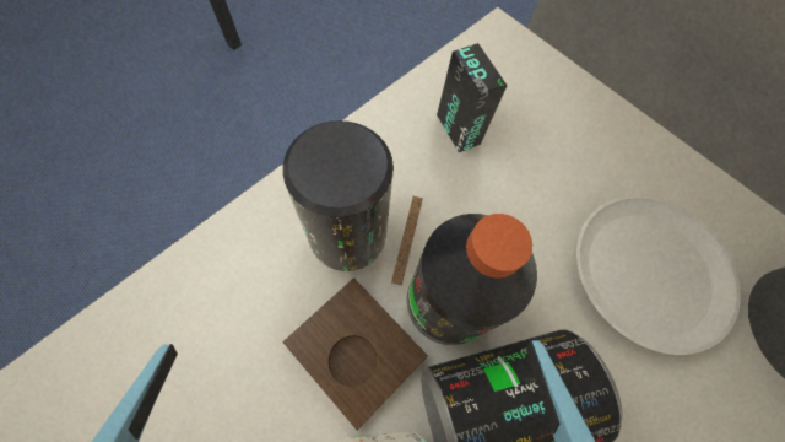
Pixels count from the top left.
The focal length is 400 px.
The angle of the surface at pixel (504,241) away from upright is 90 degrees.
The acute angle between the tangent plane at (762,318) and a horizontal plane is 90 degrees.
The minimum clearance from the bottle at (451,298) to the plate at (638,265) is 7.5cm.
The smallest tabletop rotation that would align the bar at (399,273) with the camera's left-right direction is 76 degrees.
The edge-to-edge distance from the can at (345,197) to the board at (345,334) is 0.7cm.
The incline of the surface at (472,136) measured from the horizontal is 90 degrees.
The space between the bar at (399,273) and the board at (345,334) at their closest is 2.1cm.
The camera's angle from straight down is 23 degrees.
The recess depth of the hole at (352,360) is 1.0cm.
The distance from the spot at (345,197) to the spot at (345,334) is 12.7cm.
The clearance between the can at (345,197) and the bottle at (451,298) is 3.4cm.
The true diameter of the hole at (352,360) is 3.6cm.
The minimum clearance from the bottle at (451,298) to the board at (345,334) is 1.0cm.
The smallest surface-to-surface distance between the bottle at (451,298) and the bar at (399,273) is 0.6cm.
